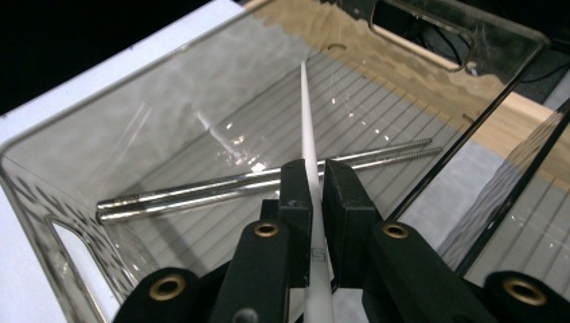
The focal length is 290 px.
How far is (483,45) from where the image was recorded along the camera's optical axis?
188mm

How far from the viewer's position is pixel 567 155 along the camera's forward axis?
193 mm

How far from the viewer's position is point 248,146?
0.739ft

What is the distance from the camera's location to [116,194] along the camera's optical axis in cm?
20.6

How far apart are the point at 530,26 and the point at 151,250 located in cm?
146.3

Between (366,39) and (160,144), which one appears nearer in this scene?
(160,144)

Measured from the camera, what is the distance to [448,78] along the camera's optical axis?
0.220 metres

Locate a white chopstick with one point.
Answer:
(308, 121)

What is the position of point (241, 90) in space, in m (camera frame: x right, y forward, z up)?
(-0.035, 0.236, 0.057)

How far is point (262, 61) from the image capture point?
0.766ft

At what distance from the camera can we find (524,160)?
0.454 ft

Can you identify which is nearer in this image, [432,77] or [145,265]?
[145,265]

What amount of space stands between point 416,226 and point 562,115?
9.3cm

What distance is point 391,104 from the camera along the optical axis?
0.238m

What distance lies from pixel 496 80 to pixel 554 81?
1.412 m

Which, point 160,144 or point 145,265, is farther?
point 160,144

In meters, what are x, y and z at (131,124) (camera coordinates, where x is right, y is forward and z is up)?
(-0.097, 0.184, 0.023)

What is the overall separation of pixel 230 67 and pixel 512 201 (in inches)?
7.24
